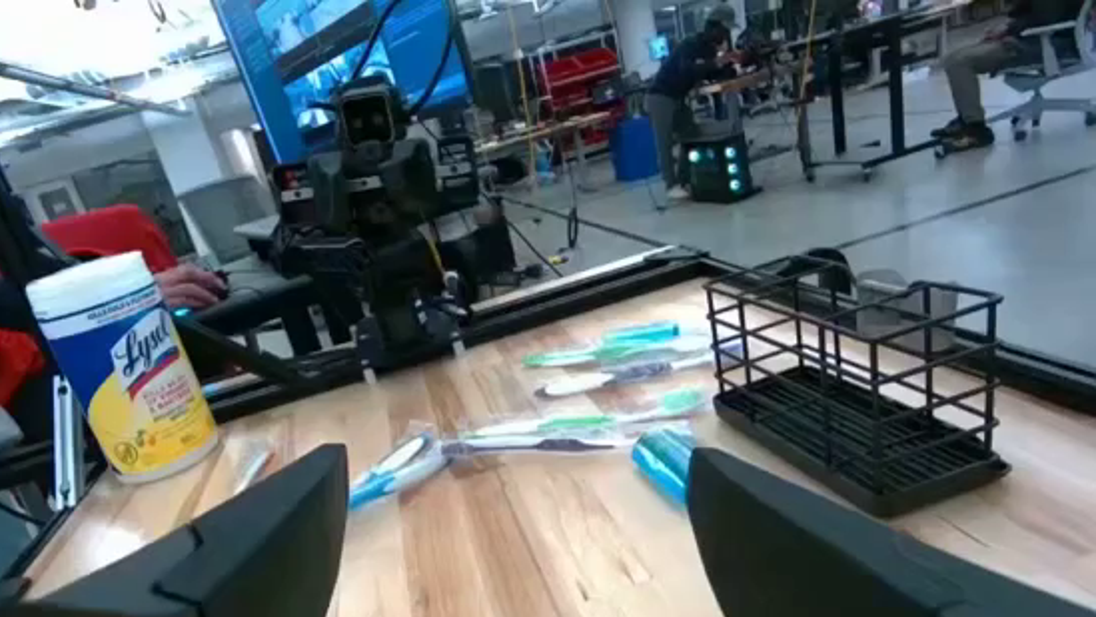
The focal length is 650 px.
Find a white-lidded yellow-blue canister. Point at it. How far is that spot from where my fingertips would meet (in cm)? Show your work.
Where the fingertips would meet: pixel (520, 471), depth ≈ 10.9 cm
White-lidded yellow-blue canister: pixel (100, 308), depth ≈ 58.6 cm
Forward = object depth - fingertip depth = 58.6 - 10.9 = 47.7 cm
Right of the fingertips ≈ -33.5 cm
Down from the fingertips ≈ -6.6 cm
Total distance = √(forward² + right² + down²) = √(47.7² + (-33.5)² + (-6.6)²) = 58.7 cm
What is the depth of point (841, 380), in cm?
44.7
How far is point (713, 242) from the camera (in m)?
3.919
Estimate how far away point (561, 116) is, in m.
5.400
